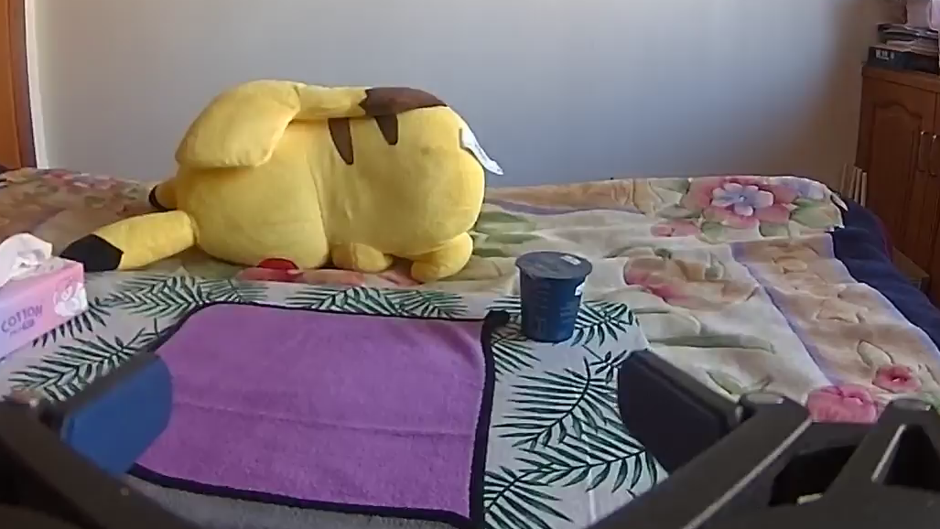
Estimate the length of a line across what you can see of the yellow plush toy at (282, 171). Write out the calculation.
True size ≈ 21.5 cm
Opposite edges: (280, 258), (286, 81)
Size in pixels = √((286 - 280)² + (258 - 81)²) = 177 px
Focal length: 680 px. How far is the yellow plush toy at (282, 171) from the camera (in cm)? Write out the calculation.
Depth = focal length × true size / size in pixels = 680 × 21.5 / 177 = 82.6 cm
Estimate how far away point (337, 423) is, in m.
0.452
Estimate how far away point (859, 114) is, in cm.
159.4
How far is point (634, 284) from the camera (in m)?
0.747
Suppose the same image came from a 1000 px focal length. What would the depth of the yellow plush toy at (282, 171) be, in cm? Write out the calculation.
Depth = focal length × true size / size in pixels = 1000 × 21.5 / 177 = 121.5 cm
